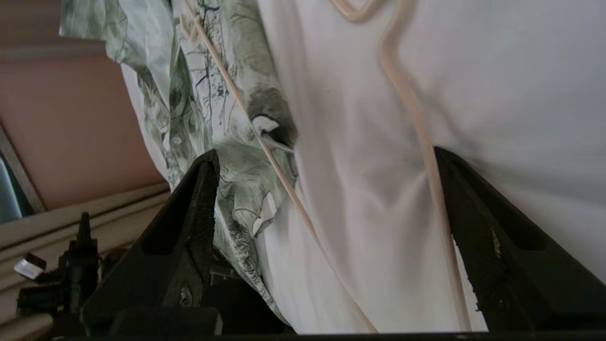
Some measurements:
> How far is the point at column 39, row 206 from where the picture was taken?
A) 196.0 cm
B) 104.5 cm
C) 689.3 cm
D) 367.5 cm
B)
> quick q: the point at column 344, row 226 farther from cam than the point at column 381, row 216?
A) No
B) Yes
B)
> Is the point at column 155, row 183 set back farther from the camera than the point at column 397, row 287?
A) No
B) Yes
B)
